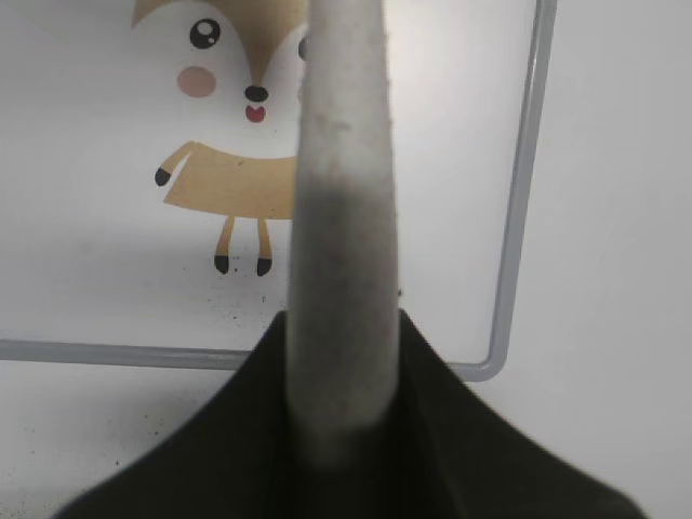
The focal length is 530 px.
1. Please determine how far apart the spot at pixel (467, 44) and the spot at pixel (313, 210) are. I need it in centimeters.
14.7 cm
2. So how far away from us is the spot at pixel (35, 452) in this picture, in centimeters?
21.8 cm
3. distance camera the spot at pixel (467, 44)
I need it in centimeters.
20.2 cm
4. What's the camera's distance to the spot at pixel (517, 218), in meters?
0.214 m
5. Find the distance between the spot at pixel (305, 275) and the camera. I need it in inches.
3.3 in
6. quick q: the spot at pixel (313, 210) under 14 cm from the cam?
yes
